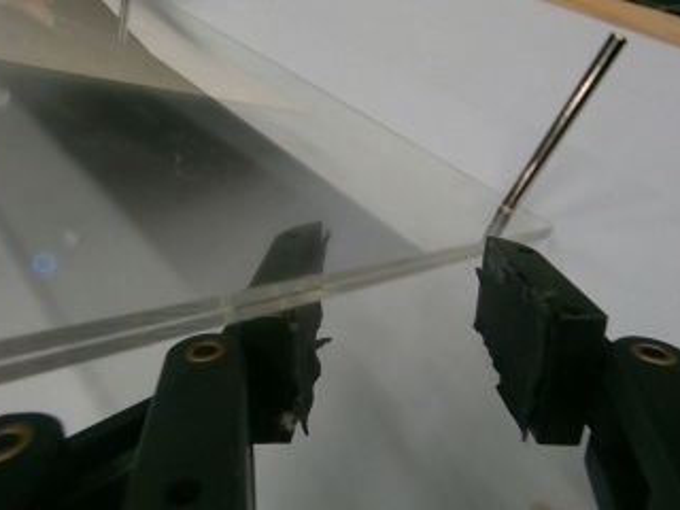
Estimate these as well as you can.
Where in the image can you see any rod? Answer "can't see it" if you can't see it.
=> [559, 122]
